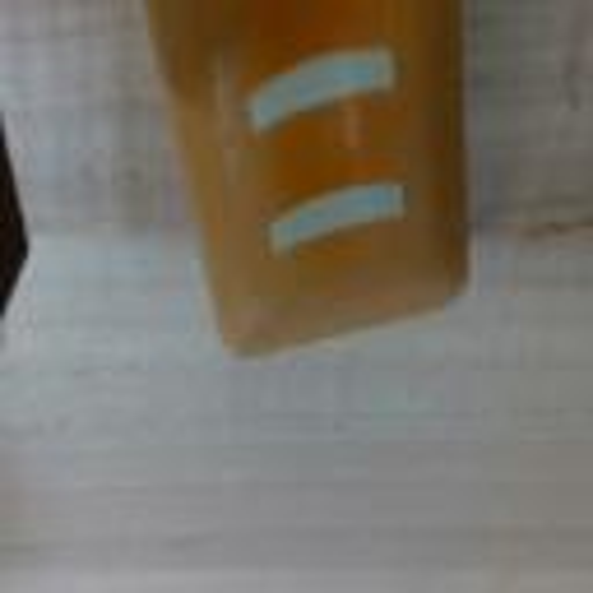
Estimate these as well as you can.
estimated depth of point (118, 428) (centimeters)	13.7
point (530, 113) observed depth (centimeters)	11.5
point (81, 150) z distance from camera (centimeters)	11.6
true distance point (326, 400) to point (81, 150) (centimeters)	6.8
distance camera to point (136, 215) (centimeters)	12.1
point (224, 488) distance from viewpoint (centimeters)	14.5
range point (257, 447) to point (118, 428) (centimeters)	3.3
